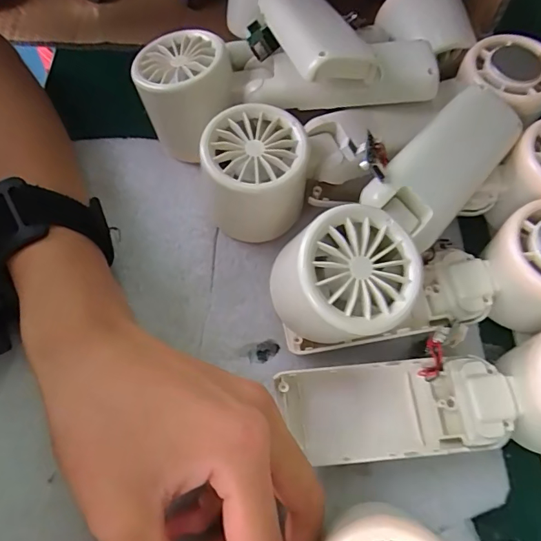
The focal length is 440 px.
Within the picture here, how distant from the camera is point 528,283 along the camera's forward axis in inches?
8.34

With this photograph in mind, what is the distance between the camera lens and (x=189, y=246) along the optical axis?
25.1cm

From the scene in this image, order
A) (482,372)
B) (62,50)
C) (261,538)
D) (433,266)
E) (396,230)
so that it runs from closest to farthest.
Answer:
(261,538), (396,230), (482,372), (433,266), (62,50)

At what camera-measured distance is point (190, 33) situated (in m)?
0.250

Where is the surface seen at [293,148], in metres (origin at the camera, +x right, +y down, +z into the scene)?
(0.011, -0.060, 0.215)

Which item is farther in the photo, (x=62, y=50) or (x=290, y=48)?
(x=62, y=50)

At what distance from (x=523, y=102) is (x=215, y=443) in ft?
0.815

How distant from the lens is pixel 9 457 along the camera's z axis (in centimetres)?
20.3

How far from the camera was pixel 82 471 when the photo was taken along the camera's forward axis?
151 millimetres

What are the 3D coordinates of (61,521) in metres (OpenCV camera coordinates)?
(-0.093, 0.112, 0.195)

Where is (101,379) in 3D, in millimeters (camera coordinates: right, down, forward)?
(-61, 40, 159)

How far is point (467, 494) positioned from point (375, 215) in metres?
0.138

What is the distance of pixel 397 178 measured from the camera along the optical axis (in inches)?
8.18

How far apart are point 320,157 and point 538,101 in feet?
0.446

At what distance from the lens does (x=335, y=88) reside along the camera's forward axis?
227 millimetres

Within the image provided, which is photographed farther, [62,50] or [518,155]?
[62,50]

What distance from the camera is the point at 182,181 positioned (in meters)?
0.270

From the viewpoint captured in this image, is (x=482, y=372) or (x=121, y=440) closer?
(x=121, y=440)

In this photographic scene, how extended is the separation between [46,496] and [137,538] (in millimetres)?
78

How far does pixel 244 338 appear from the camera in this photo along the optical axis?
23.4cm

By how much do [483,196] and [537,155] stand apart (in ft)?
0.106

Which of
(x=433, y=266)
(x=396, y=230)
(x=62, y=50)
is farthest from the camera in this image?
(x=62, y=50)

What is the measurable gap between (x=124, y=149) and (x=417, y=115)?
0.587 feet
